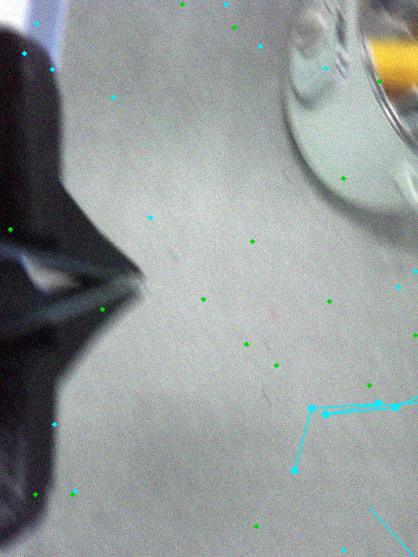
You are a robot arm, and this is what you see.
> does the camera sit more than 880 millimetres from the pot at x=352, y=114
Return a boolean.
false
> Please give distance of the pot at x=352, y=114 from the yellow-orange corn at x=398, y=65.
The distance is about 95 millimetres.
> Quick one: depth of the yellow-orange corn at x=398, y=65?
389 millimetres or so.
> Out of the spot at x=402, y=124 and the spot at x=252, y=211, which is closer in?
The spot at x=402, y=124 is in front.
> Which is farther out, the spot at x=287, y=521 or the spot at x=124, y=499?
The spot at x=287, y=521 sits farther back.
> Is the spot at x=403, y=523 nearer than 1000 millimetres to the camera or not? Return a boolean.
true
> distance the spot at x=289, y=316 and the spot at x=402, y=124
They're about 215 millimetres apart.
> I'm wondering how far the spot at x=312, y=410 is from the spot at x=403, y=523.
It comes to 199 millimetres.
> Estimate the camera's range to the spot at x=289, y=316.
441 millimetres or so.
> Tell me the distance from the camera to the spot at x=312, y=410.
About 444 millimetres.
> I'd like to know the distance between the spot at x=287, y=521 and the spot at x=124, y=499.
About 182 millimetres.
